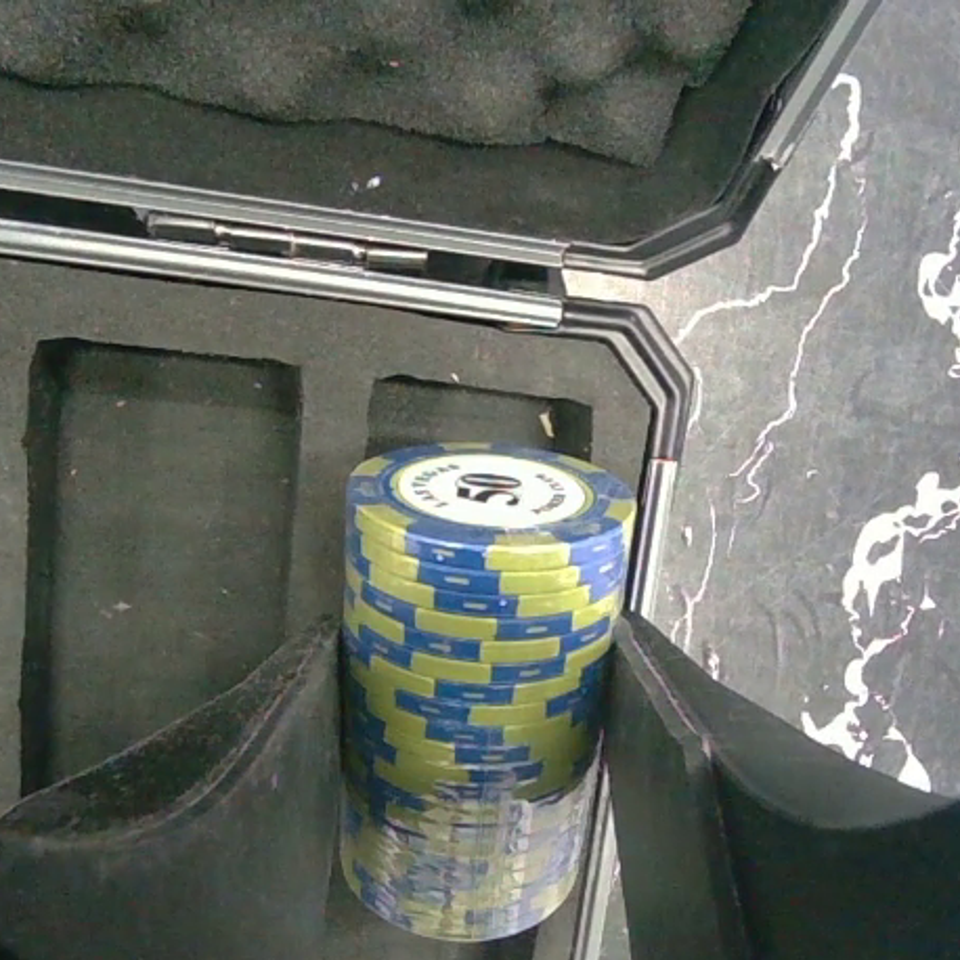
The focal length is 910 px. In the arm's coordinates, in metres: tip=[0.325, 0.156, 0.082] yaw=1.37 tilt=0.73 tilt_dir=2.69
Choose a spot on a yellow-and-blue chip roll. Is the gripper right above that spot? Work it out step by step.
Yellow-and-blue chip roll: at (489, 558)
Where the gripper would land: (478, 628)
Error right in the picture ≈ -0.005 m
Error up in the picture ≈ 0.019 m
Picture right, in the arm's axes = (cos(yaw), sin(yaw)) = (cos(1.37), sin(1.37)) = (0.199, 0.980)
Picture up, in the arm's axes = (-sin(yaw), cos(yaw)) = (-0.980, 0.199)
Move = error right × picture right + error up × picture up = -0.005 × (0.199, 0.980) + 0.019 × (-0.980, 0.199) = (-0.020, -0.001) m
New position = tip + move = (0.325, 0.156) + (-0.020, -0.001) = (0.305, 0.155) m
Distance to move = √((-0.020)² + (-0.001)²) = 0.02002 m
Lined up (within 0.02 m)? 0.02002 ≥ 0.02, so no
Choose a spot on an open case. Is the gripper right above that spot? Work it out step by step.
Open case: at (650, 378)
Where the gripper would land: (478, 628)
Error right in the picture ≈ 0.035 m
Error up in the picture ≈ 0.040 m
Picture right, in the arm's axes = (cos(yaw), sin(yaw)) = (cos(1.37), sin(1.37)) = (0.199, 0.980)
Picture up, in the arm's axes = (-sin(yaw), cos(yaw)) = (-0.980, 0.199)
Move = error right × picture right + error up × picture up = 0.035 × (0.199, 0.980) + 0.040 × (-0.980, 0.199) = (-0.032, 0.042) m
New position = tip + move = (0.325, 0.156) + (-0.032, 0.042) = (0.293, 0.198) m
Distance to move = √((-0.032)² + 0.042²) = 0.053 m
Lined up (within 0.02 m)? 0.053 ≥ 0.02, so no
